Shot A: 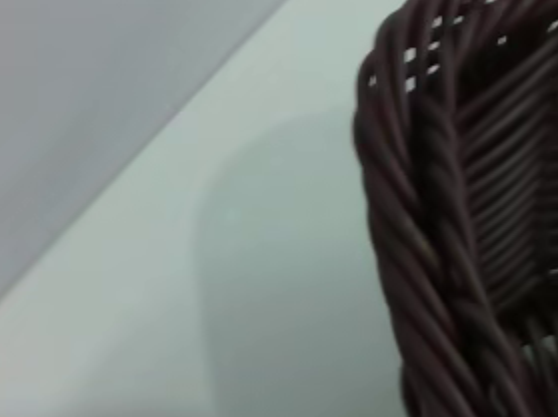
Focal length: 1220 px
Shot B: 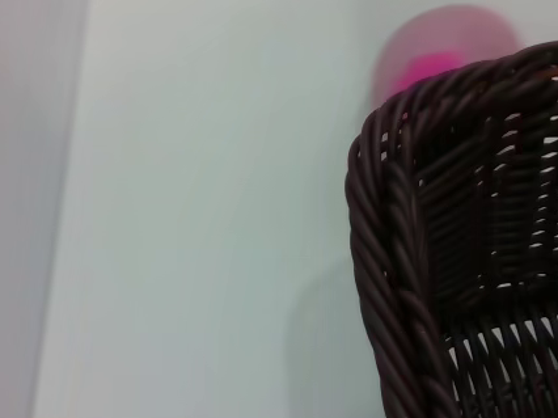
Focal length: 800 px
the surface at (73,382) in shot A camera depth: 35.9 cm
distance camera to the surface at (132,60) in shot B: 48.4 cm
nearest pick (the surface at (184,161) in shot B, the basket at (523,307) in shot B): the basket at (523,307) in shot B
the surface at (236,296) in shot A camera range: 36.9 cm
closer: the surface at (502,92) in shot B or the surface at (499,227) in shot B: the surface at (502,92) in shot B
